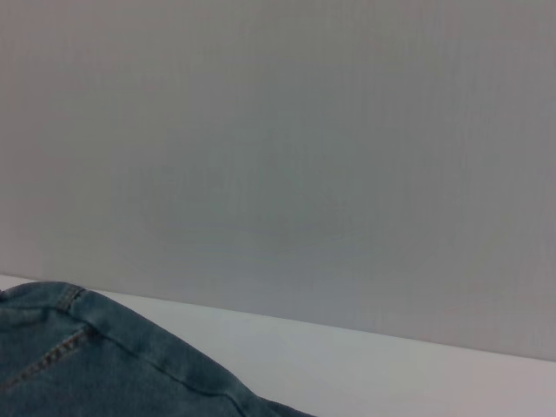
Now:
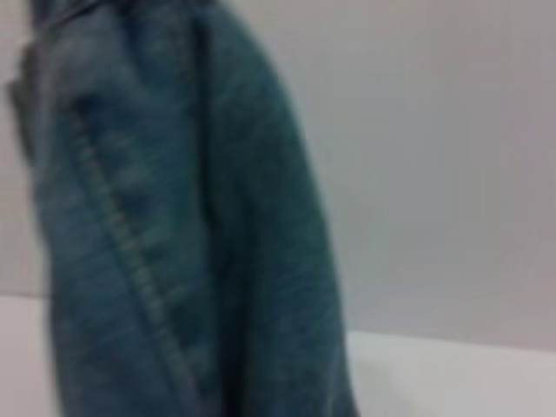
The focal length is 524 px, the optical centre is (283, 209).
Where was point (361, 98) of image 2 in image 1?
[179, 96]
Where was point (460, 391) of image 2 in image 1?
[247, 359]
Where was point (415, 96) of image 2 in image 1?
[225, 101]
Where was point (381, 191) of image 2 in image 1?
[199, 181]
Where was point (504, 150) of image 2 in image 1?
[296, 157]
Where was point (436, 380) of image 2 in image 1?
[231, 350]
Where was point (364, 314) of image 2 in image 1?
[187, 289]
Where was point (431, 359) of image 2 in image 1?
[234, 330]
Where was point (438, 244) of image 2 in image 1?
[246, 231]
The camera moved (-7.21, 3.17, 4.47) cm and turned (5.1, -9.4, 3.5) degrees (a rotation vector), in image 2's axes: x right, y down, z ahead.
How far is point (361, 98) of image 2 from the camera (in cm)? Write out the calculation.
In image 1: (179, 96)
Lens distortion: small
With the camera's turn undone = (179, 96) rotated by (-5.1, 9.4, -3.5) degrees = (262, 150)
Parallax in x = 262 − 361 = -99 px
Pixels from centre = 262 − 283 = -21 px
Depth = (focal length × move right − pixels from centre × move ahead) / parallax = (524 × (-7.21) − (-21) × 4.47) / (-99) = (-3778.04 − (-93.87)) / (-99) = -3684.17 / (-99) = 37.2 cm
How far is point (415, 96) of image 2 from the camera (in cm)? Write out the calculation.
In image 1: (225, 101)
Lens distortion: small
With the camera's turn undone = (225, 101) rotated by (-5.1, 9.4, -3.5) degrees = (306, 150)
Parallax in x = 306 − 415 = -109 px
Pixels from centre = 306 − 283 = 23 px
Depth = (focal length × move right − pixels from centre × move ahead) / parallax = (524 × (-7.21) − 23 × 4.47) / (-109) = (-3778.04 − 102.81) / (-109) = -3880.85 / (-109) = 35.6 cm
